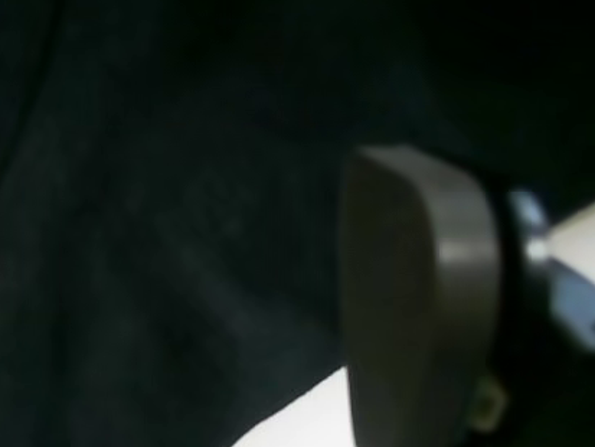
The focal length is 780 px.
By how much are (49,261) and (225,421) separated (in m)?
0.06

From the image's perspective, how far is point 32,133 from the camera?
0.621 feet

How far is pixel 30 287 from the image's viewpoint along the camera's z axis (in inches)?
7.22

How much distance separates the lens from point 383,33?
0.22 metres

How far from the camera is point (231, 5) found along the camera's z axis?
20.8 cm

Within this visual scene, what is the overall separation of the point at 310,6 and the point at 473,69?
47 mm

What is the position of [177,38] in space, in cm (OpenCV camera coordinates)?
(-3.2, -4.8, 20.3)

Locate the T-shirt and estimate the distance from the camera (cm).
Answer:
(133, 163), 19.7 cm

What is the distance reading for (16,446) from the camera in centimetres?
18.1

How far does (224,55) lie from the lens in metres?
0.21

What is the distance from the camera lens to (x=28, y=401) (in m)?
0.18

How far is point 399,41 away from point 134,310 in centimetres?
10.0

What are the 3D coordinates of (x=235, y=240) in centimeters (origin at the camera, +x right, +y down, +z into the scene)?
(-1.7, 0.4, 20.2)

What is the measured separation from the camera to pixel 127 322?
19.2 centimetres

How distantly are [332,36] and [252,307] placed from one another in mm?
75
